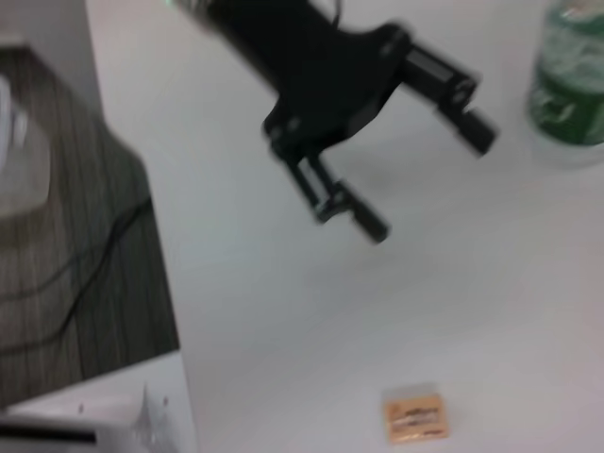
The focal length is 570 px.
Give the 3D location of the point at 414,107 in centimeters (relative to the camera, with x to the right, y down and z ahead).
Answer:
(7.5, -8.5, 40.3)

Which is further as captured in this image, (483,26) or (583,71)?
(483,26)

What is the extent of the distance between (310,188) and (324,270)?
115 millimetres

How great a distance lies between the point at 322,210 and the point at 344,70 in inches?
2.50

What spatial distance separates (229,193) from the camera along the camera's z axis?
40.3cm

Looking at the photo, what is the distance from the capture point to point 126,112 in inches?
17.86

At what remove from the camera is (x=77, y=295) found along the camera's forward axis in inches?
52.89

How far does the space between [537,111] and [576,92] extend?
0.038 m

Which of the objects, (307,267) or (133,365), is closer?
(307,267)

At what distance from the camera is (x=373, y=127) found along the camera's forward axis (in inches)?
15.84

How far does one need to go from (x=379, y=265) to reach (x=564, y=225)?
0.371 ft

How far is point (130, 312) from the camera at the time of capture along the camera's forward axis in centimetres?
129.7

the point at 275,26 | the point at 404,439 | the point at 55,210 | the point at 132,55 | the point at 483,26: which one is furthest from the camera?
the point at 55,210

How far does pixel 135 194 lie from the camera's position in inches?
55.95

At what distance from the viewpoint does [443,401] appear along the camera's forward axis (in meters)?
0.320

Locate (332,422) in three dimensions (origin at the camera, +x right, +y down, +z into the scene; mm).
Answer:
(14, 111, 327)

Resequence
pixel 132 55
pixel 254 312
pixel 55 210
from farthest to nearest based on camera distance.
pixel 55 210
pixel 132 55
pixel 254 312

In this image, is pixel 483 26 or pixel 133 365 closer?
pixel 483 26

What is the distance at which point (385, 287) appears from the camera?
0.353 m

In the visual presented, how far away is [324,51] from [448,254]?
6.15 inches

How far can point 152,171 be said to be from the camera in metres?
0.425

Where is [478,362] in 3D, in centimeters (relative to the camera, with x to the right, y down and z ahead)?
(9.6, 7.6, 32.5)

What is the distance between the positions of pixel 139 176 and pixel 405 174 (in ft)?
3.839
